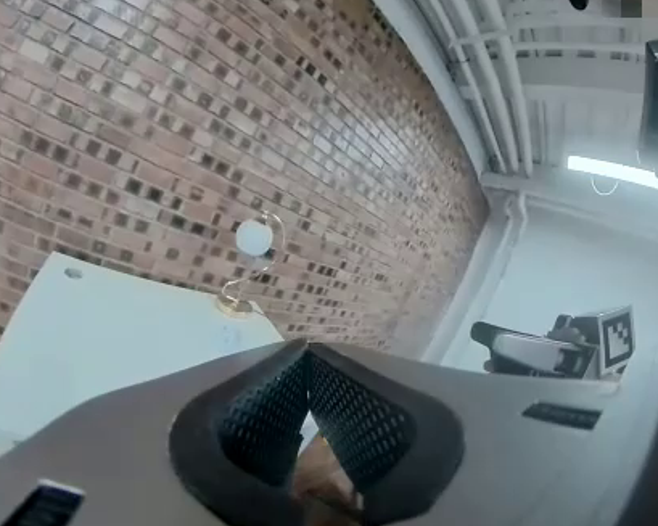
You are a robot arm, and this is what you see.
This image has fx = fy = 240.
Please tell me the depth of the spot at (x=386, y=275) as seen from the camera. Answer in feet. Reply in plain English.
The depth at the spot at (x=386, y=275) is 6ft.
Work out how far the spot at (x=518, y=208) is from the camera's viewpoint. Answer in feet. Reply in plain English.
The spot at (x=518, y=208) is at a depth of 8ft.
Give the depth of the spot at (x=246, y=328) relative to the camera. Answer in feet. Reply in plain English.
The spot at (x=246, y=328) sits 3ft from the camera.
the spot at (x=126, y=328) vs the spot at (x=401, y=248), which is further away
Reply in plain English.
Of the spot at (x=126, y=328) and the spot at (x=401, y=248), the camera is farther from the spot at (x=401, y=248).
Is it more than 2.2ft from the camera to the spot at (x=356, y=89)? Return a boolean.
true
